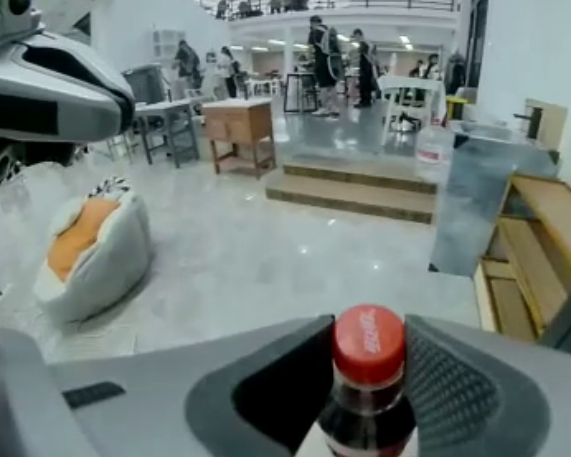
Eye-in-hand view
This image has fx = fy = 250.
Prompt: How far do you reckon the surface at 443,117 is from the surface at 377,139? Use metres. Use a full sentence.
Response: Going straight from the surface at 443,117 to the surface at 377,139 covers 0.98 m.

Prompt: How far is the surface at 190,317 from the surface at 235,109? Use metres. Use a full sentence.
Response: The surface at 190,317 and the surface at 235,109 are 1.89 m apart.

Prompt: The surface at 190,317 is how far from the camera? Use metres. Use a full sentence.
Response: The range from the camera to the surface at 190,317 is 1.31 m.

